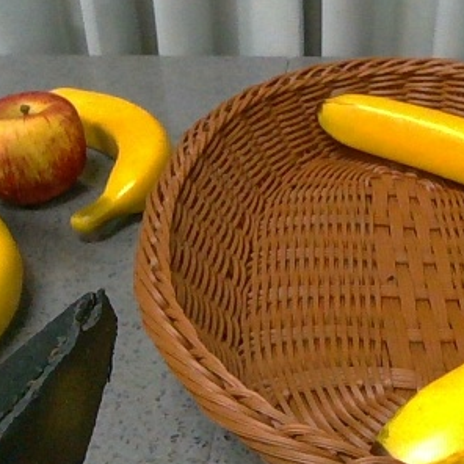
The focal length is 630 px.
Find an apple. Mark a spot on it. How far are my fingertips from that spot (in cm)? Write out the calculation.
Where the fingertips would meet: at (346, 307), depth ≈ 10.0 cm
Apple: at (25, 135), depth ≈ 37.7 cm
Ahead = object depth - fingertip depth = 37.7 - 10.0 = 27.7 cm
Right of the fingertips ≈ -17.2 cm
Down from the fingertips ≈ -4.2 cm
Distance = √(ahead² + right² + down²) = √(27.7² + (-17.2)² + (-4.2)²) = 32.9 cm
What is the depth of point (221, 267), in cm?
31.4
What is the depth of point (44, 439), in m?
0.084
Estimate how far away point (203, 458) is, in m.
0.248
